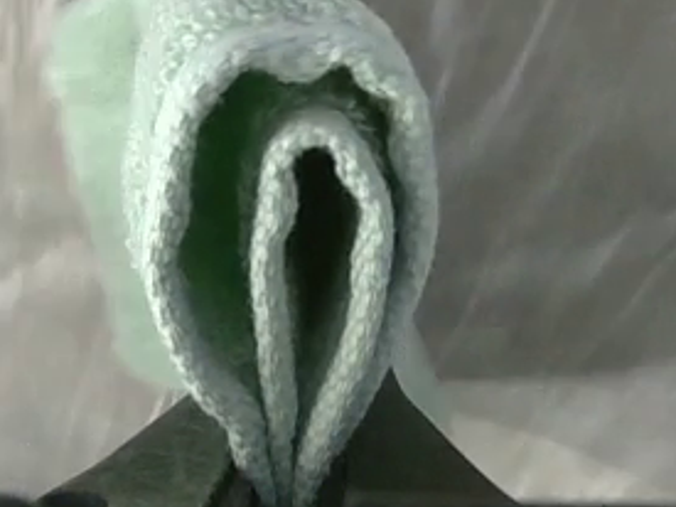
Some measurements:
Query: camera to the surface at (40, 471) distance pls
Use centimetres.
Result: 39.9 cm
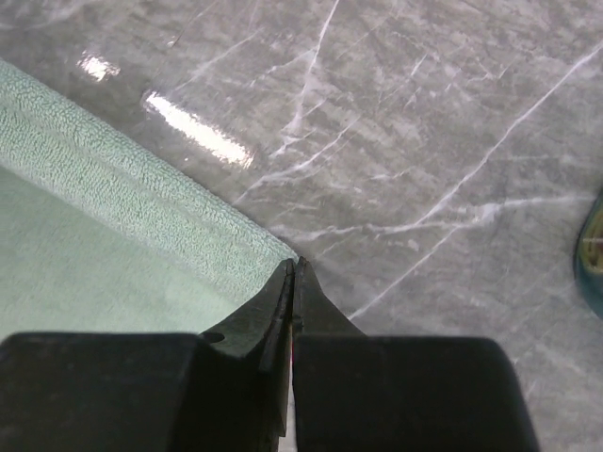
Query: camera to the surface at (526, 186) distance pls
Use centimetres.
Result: 24.9 cm
